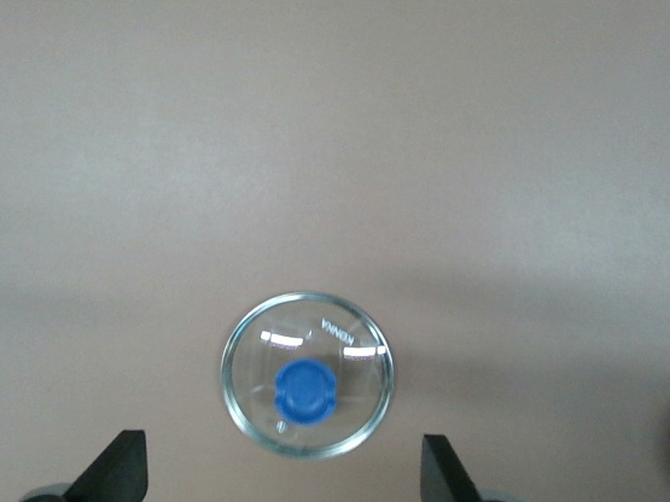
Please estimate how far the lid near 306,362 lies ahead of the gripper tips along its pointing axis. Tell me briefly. 10.1 inches or so.
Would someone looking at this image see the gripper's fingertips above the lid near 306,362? No.
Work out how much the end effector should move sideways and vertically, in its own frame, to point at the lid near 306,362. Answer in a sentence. Move 0.1 inches right and 1.2 inches down.
